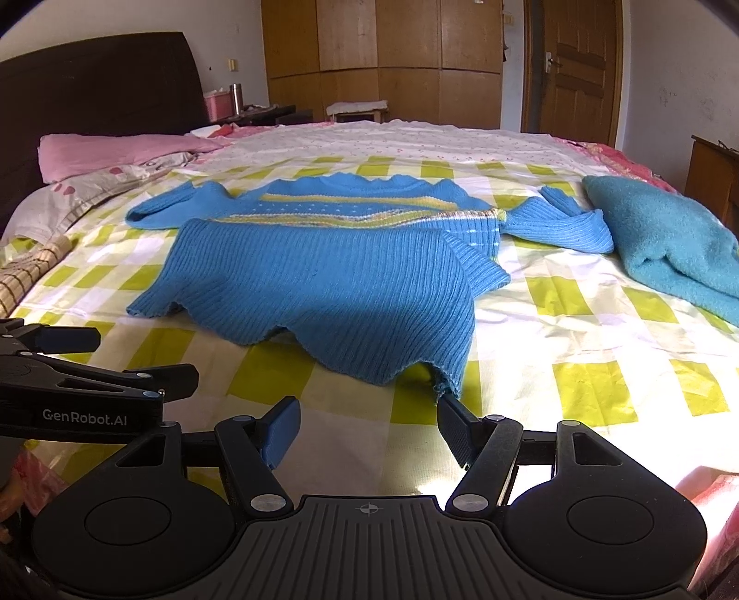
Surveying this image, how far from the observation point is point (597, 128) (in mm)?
2212

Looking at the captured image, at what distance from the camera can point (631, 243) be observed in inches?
11.78

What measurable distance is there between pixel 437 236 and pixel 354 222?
5.78 inches

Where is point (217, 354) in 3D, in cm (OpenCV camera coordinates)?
(-11.9, 2.7, 24.9)

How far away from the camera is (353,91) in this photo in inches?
82.30

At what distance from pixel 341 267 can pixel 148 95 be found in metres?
1.52

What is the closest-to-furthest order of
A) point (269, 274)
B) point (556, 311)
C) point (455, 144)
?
1. point (556, 311)
2. point (269, 274)
3. point (455, 144)

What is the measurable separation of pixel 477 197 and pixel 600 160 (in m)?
0.77

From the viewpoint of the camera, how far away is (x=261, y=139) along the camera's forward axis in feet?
3.69

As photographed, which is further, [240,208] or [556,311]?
[240,208]

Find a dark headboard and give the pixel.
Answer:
(97, 88)

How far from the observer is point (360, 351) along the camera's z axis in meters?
0.24

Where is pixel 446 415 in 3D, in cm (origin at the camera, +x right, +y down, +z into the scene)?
(2.8, 3.6, 12.3)

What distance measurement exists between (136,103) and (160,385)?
153.7cm

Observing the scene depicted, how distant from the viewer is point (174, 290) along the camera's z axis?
31.0cm

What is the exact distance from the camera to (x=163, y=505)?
48 mm

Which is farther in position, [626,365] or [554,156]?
[554,156]

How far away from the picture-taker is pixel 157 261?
386mm
